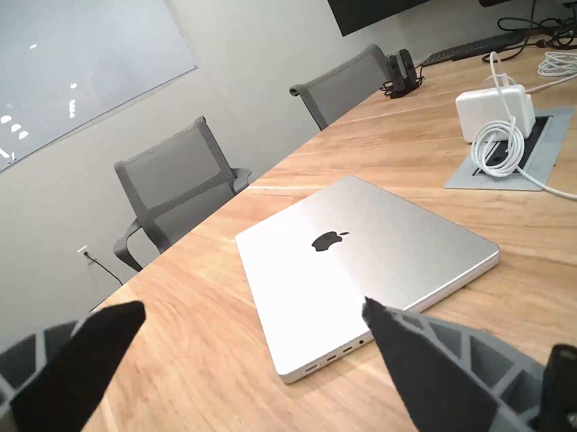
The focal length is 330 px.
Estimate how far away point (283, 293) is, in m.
0.359
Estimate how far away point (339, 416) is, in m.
0.229
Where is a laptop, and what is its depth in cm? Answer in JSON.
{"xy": [351, 241], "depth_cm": 38.2}
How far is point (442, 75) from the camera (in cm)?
90.8
